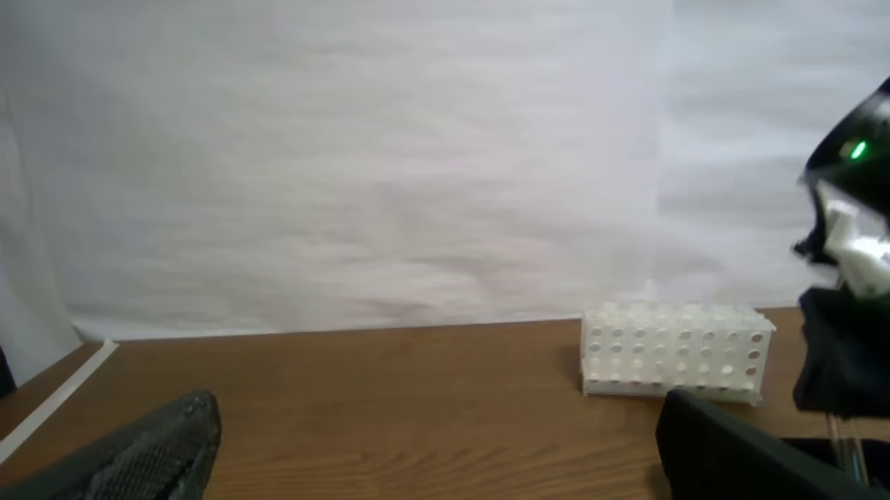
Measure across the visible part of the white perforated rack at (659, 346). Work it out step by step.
True size: about 19.2 cm
Opposite edges: (582, 344), (765, 355)
Size in pixels = sqrt((765 - 582)^2 + (355 - 344)^2) = 183 px
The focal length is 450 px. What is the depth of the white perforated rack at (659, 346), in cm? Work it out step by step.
Depth = focal length * true size / size in pixels = 450 * 19.2 / 183 = 47.2 cm
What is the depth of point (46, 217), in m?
0.669
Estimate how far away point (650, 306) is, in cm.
50.9
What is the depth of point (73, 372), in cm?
61.4
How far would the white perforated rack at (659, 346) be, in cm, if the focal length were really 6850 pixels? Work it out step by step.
Depth = focal length * true size / size in pixels = 6850 * 19.2 / 183 = 718.7 cm
